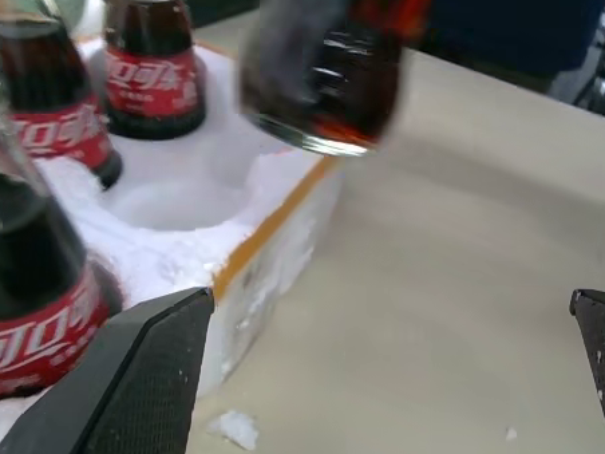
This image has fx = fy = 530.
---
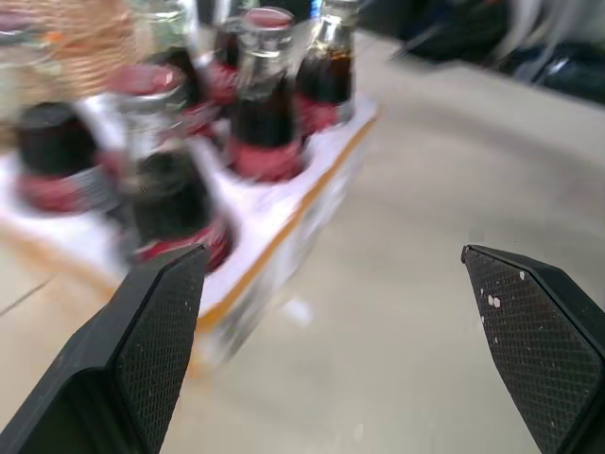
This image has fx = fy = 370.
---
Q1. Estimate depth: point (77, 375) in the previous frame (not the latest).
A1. 68 mm

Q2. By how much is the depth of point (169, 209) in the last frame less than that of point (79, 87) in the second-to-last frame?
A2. 84 mm

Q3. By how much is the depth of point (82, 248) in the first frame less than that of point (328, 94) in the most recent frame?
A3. 99 mm

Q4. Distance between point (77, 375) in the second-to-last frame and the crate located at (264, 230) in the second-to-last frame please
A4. 165 mm

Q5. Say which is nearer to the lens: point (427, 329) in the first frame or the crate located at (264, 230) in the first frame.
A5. the crate located at (264, 230) in the first frame

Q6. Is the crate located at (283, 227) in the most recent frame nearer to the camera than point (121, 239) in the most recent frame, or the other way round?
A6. point (121, 239) in the most recent frame

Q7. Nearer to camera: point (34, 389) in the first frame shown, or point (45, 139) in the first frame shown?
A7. point (34, 389) in the first frame shown

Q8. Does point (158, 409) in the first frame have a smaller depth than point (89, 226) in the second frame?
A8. yes

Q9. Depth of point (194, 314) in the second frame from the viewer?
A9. 92 mm

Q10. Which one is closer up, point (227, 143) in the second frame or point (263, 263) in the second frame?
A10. point (263, 263) in the second frame

